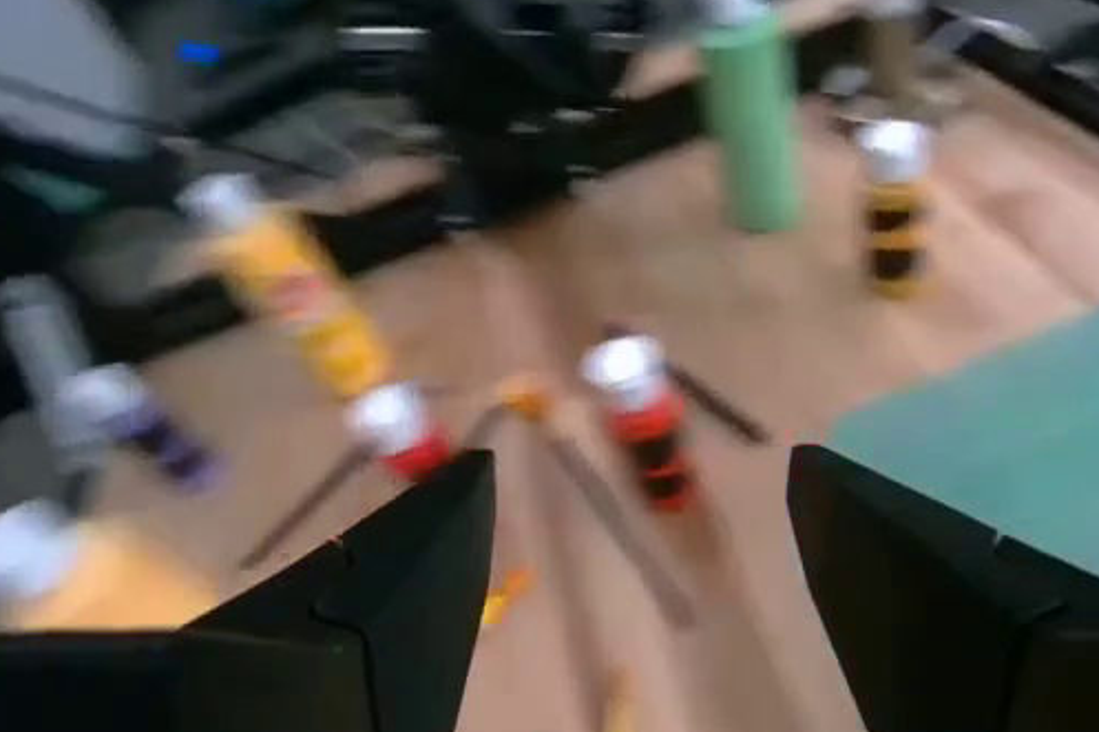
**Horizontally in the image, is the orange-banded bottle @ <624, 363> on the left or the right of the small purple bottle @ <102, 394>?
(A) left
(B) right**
B

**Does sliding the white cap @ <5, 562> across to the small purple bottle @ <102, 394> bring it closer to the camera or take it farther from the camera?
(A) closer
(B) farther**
B

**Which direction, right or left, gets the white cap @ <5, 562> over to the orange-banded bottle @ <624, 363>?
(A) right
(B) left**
A

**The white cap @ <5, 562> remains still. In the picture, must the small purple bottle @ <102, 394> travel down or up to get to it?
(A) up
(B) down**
B

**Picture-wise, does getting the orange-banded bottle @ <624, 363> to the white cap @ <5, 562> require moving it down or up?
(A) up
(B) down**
B

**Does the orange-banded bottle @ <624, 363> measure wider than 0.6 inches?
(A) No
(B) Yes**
B

